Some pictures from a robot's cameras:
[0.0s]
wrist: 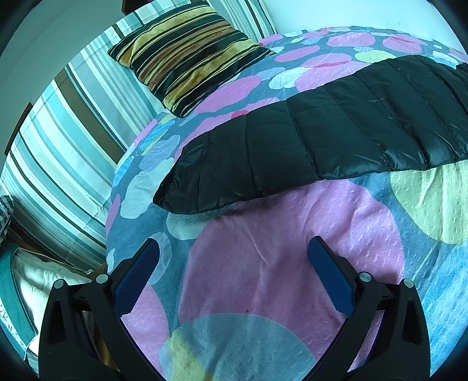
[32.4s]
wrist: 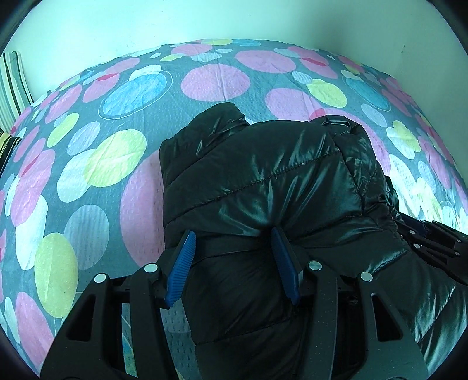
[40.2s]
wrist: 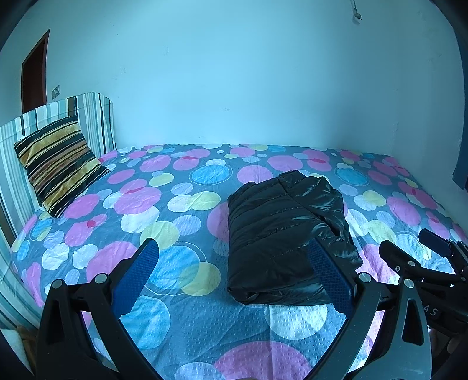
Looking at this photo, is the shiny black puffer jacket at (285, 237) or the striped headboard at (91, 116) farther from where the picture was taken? The striped headboard.
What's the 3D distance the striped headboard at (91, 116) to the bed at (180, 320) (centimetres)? 110.7 cm.
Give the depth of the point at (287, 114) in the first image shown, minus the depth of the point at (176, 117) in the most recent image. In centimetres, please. -77.1 cm.
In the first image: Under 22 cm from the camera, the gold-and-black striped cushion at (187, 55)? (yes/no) No.
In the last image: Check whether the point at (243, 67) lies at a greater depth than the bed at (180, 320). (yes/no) Yes.
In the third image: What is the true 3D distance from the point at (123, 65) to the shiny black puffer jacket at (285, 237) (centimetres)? 123.3 cm.
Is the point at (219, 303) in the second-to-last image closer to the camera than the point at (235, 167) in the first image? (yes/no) Yes.
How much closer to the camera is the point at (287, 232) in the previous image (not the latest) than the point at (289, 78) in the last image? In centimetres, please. 64.9 cm.
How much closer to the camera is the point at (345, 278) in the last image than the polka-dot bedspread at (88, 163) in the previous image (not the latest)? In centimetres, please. 12.6 cm.
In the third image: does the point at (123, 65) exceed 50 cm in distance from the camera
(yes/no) Yes.
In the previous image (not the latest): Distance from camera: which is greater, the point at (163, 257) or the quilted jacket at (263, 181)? The quilted jacket at (263, 181).
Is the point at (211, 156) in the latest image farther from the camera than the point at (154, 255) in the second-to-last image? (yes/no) Yes.
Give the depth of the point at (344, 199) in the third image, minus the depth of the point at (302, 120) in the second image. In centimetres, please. 26.3 cm.
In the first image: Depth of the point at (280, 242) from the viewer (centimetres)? 10.6 cm.
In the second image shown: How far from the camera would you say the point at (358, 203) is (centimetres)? 11.7 cm.
